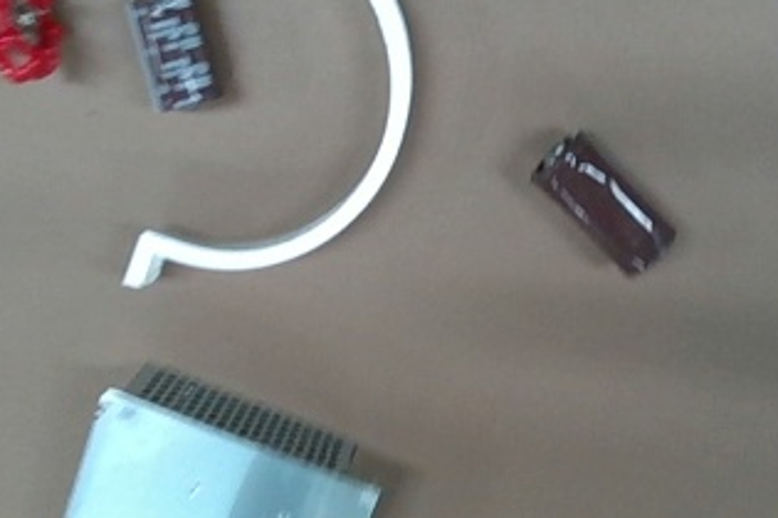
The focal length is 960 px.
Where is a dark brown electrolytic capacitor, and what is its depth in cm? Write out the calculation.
Location: (574, 171)
Endpoints: (550, 150), (659, 258)
Span in the image = √((659 - 550)² + (258 - 150)²) = 153 px
True span ≈ 6.7 cm
Distance from the camera = focal length · true span / span in the image = 960 · 6.7 / 153 = 42.0 cm
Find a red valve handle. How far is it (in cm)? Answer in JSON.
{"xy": [8, 3], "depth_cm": 37.6}
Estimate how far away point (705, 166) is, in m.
0.420
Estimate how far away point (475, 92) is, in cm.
41.6
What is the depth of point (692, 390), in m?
0.448
